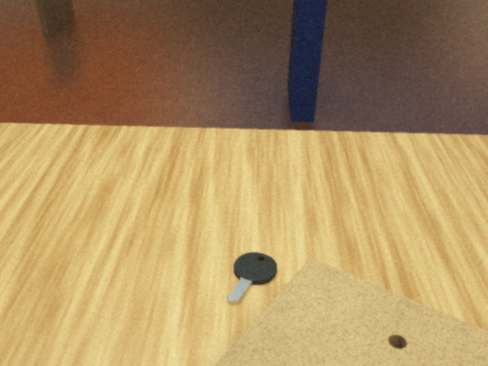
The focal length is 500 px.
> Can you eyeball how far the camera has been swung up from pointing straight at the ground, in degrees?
58°.
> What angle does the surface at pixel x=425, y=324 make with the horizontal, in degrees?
0°.
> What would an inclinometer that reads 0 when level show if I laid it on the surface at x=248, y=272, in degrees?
0°.
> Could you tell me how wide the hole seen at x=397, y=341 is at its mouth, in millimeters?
8 millimeters.
